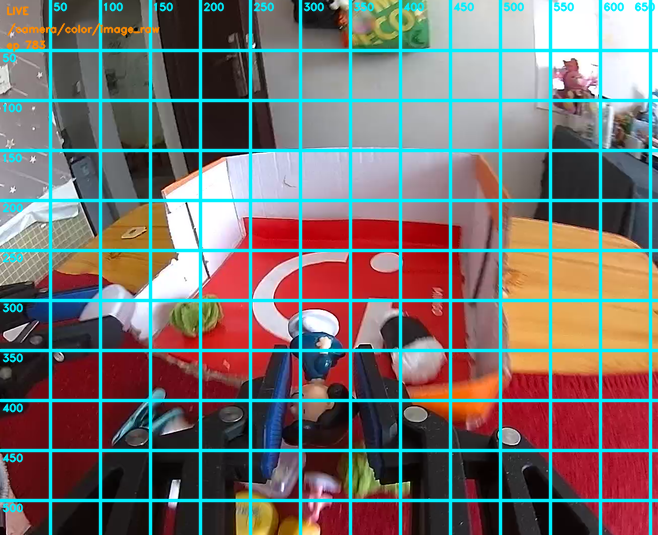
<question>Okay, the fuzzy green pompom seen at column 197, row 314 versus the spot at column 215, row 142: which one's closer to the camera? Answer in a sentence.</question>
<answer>Between the fuzzy green pompom seen at column 197, row 314 and the spot at column 215, row 142, the one more in the foreground is the fuzzy green pompom seen at column 197, row 314.</answer>
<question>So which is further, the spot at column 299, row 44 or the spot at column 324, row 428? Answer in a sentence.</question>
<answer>Comparing the spot at column 299, row 44 with the spot at column 324, row 428, the object at greater depth is the spot at column 299, row 44.</answer>
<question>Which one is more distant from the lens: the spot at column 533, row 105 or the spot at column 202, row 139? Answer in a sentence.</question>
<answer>For the spot at column 533, row 105 versus the spot at column 202, row 139, the deeper object is the spot at column 202, row 139.</answer>
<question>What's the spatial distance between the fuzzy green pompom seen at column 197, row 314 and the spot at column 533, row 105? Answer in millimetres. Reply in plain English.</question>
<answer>Straight-line distance, the fuzzy green pompom seen at column 197, row 314 to the spot at column 533, row 105: 1361 millimetres.</answer>
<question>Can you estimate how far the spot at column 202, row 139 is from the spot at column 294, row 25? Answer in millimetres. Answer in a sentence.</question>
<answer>The Euclidean distance from the spot at column 294, row 25 to the spot at column 202, row 139 measures 726 millimetres.</answer>
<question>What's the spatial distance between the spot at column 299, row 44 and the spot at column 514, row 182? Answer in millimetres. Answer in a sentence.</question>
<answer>The distance of the spot at column 299, row 44 from the spot at column 514, row 182 is about 1124 millimetres.</answer>
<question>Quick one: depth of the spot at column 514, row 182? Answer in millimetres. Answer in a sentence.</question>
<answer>In this image, the depth of the spot at column 514, row 182 is roughly 1158 millimetres.</answer>
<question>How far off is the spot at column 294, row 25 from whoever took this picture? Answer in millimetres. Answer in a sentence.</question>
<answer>The picture puts the spot at column 294, row 25 at a depth of 1064 millimetres.</answer>
